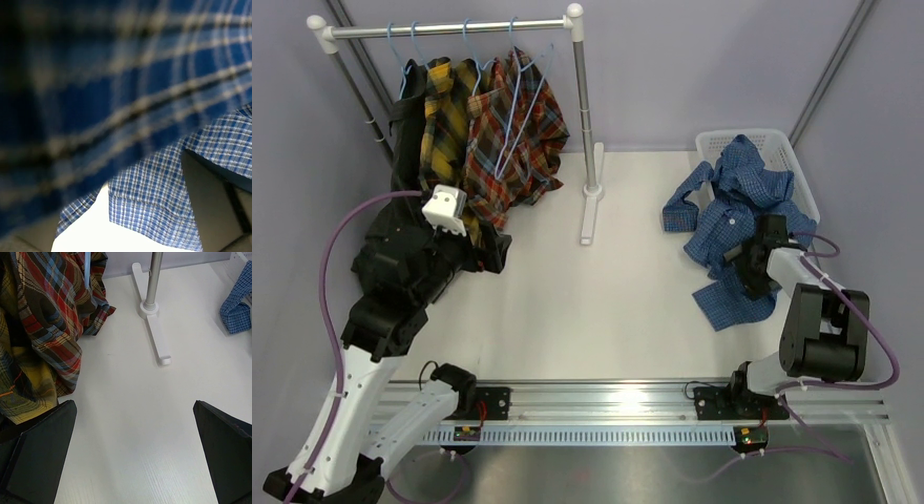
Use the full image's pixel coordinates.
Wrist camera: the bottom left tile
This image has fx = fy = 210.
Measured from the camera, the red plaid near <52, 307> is 21.5 centimetres away.
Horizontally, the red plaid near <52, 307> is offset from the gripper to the left.
